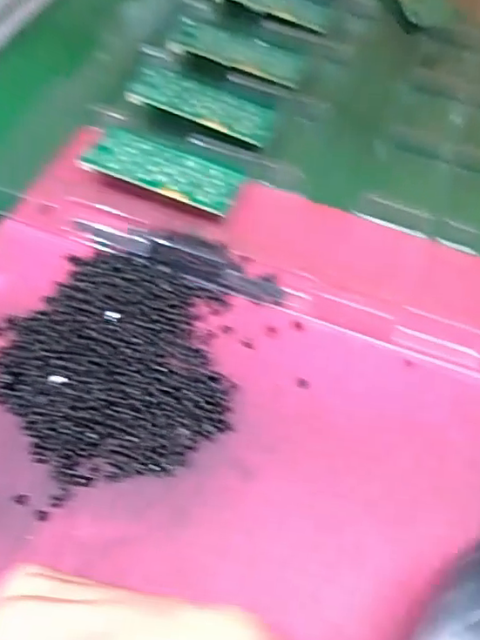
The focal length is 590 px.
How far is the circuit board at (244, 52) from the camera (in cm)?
43.0
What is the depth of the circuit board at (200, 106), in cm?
39.5
